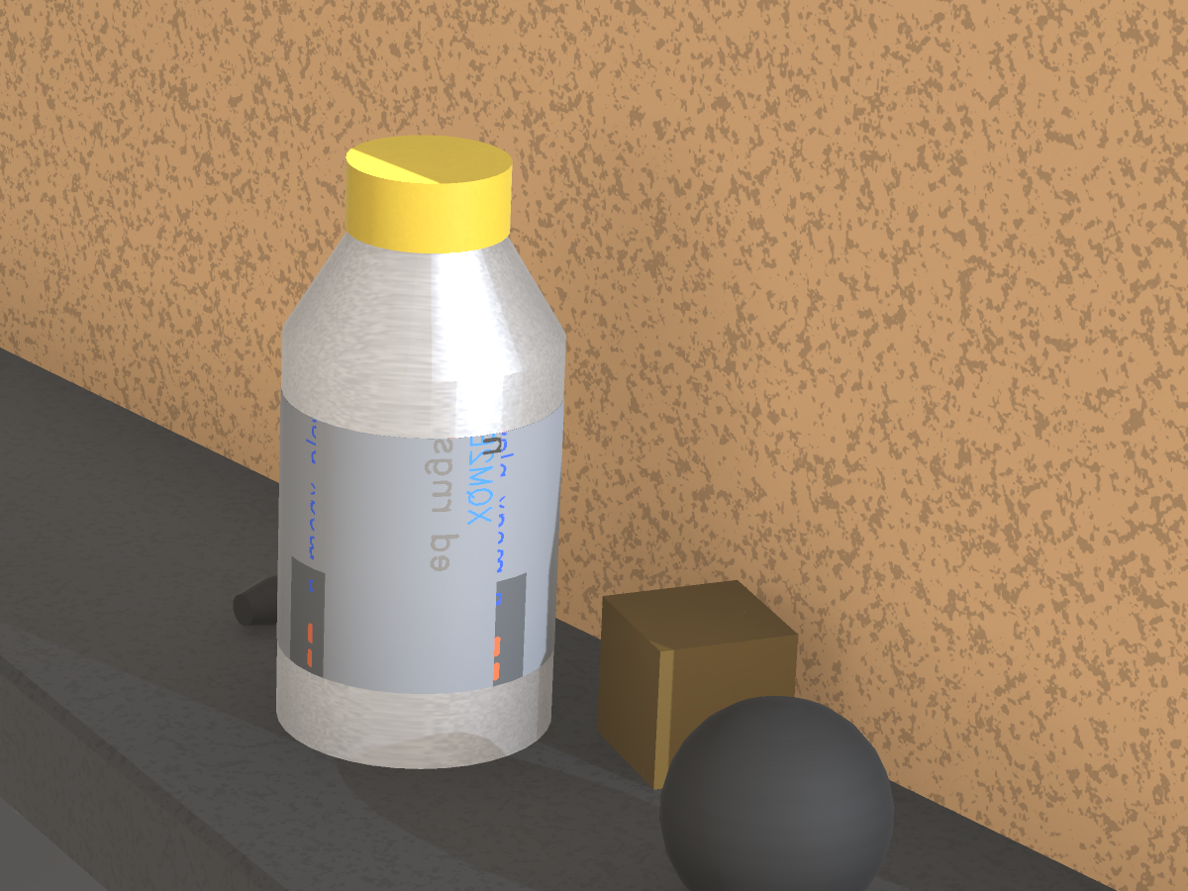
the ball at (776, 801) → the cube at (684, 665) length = 7.1 cm
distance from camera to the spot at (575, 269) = 86.6 cm
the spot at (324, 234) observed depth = 92.6 cm
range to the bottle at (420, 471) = 80.2 cm
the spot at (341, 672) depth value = 82.0 cm
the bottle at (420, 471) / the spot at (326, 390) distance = 2.2 cm
